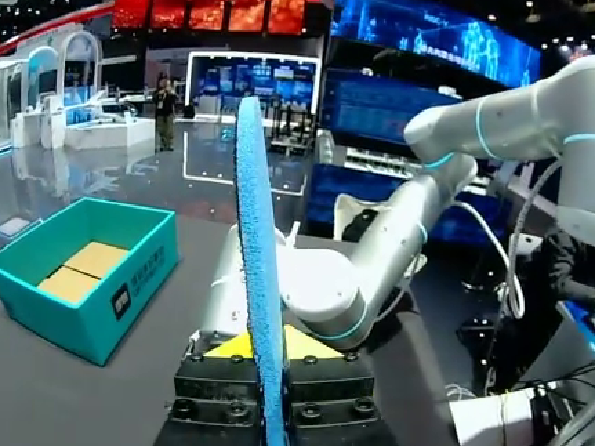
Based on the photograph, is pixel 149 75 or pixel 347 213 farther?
pixel 149 75

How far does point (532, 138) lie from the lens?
27.2cm

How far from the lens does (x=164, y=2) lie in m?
4.646

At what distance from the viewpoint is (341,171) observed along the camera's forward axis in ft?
7.091

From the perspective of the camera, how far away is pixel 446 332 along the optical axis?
163.5 centimetres

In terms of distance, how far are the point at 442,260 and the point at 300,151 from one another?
3.435m

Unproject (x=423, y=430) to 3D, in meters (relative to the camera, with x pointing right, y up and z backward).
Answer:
(0.208, -0.336, -0.355)

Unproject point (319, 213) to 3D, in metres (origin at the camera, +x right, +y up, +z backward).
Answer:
(0.173, 0.076, -2.297)

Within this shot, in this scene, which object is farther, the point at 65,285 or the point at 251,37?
the point at 251,37

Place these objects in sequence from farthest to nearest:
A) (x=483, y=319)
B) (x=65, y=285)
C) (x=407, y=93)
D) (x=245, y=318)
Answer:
(x=407, y=93), (x=483, y=319), (x=65, y=285), (x=245, y=318)

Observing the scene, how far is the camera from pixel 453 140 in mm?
431

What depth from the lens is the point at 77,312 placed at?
318mm

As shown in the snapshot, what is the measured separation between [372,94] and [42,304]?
224.5 cm

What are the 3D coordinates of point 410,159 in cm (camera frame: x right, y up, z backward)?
(93.6, 52.1, -225.1)

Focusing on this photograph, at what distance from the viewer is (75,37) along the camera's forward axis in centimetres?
329.3

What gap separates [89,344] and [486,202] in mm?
2661

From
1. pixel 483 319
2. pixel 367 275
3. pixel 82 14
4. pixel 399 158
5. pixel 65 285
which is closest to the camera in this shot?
pixel 367 275

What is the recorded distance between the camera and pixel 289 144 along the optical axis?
538.1 cm

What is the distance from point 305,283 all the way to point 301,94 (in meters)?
6.179

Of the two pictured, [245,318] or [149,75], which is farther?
[149,75]

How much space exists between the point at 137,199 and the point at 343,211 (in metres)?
2.373

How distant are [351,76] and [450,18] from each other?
982 mm

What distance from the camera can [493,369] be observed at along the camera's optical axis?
125.1 centimetres
